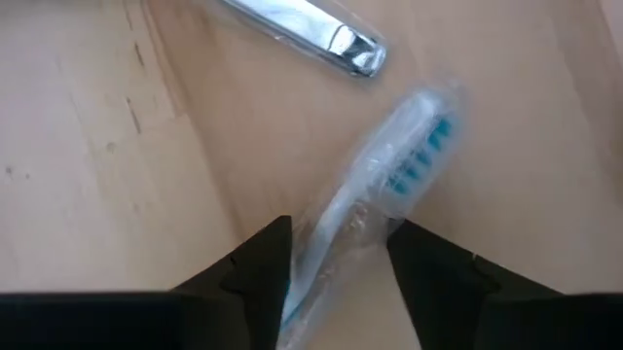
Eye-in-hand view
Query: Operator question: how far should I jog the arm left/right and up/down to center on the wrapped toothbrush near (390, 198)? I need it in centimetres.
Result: right 1.1 cm and up 2.0 cm
